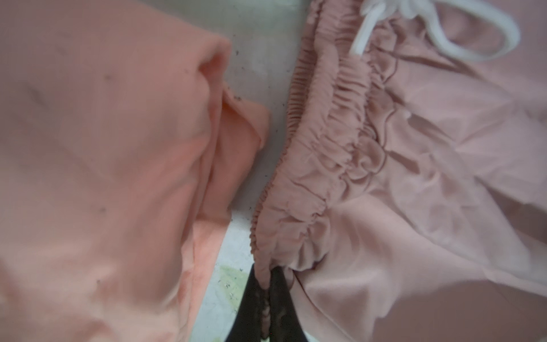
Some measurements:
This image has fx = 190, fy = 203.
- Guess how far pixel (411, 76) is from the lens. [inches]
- Approx. 3.7 in.
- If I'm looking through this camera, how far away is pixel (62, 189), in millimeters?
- Approx. 79 mm.
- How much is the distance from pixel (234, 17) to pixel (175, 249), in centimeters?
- Approx. 11.4 cm.
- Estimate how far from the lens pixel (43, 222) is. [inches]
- Approx. 3.3 in.
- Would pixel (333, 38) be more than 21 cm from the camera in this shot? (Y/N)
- N.
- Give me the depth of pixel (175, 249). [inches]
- Approx. 3.5 in.
